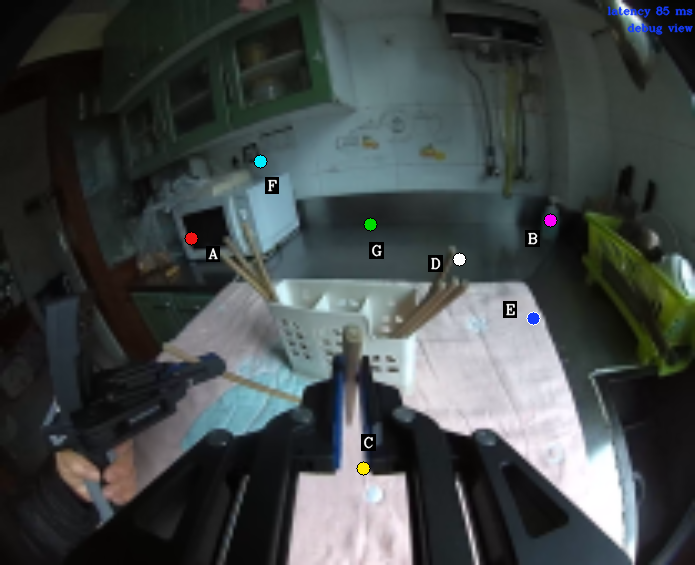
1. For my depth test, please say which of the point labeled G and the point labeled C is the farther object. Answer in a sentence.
Checking the point labeled G against the point labeled C, the farther from the camera turns out to be the point labeled G.
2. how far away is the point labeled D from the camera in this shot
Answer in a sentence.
The z-distance from the camera to the point labeled D is 70.7 cm.
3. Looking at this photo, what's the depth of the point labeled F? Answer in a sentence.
The estimated depth of the point labeled F from the camera is 107.8 cm.
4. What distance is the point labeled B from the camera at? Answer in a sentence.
The point labeled B is at a depth of 72.6 cm.
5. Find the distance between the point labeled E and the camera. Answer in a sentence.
In camera coordinates, the point labeled E has a depth of 43.1 cm.
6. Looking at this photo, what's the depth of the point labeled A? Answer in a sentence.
The distance between the lens and the point labeled A is 97.3 cm.
